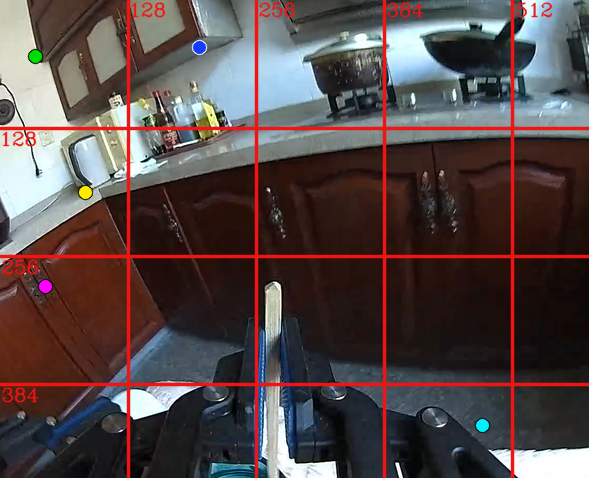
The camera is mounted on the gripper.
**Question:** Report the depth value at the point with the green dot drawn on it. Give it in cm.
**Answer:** around 114.9 cm

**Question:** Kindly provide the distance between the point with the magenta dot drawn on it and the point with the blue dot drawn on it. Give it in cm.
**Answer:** around 110.2 cm

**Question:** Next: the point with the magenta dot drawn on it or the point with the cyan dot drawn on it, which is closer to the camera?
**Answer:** the point with the cyan dot drawn on it

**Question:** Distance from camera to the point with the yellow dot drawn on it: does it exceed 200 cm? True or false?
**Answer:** false

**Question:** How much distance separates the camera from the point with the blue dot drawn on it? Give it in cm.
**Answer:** around 110.3 cm

